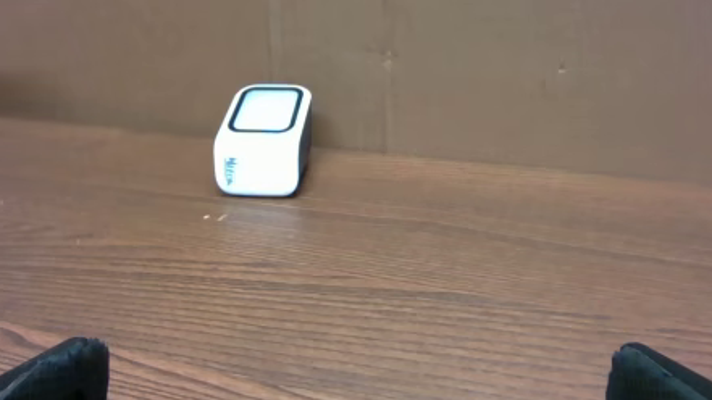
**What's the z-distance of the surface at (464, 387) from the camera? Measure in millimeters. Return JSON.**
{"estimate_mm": 325}

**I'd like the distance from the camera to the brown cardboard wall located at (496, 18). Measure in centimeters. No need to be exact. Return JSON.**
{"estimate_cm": 54}

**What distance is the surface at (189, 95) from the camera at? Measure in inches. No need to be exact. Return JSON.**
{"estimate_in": 28}

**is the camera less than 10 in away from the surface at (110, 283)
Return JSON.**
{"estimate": false}

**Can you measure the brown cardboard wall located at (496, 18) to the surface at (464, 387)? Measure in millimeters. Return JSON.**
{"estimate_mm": 380}

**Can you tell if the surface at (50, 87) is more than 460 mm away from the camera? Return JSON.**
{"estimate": true}

